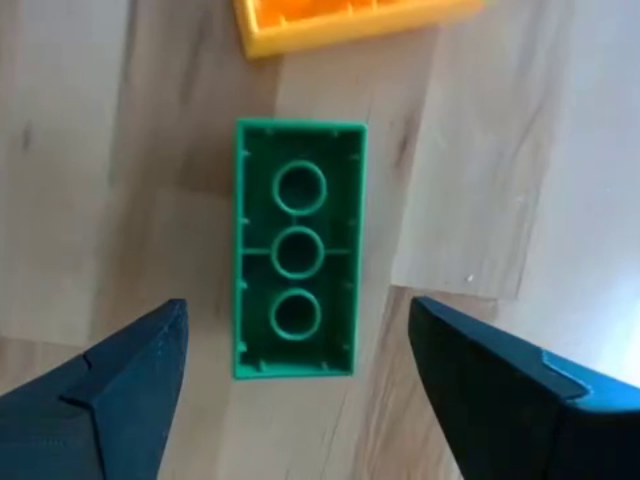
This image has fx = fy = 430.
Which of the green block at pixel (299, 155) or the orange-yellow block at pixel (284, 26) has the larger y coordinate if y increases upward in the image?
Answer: the orange-yellow block
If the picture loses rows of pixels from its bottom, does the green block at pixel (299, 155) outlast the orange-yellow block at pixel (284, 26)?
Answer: no
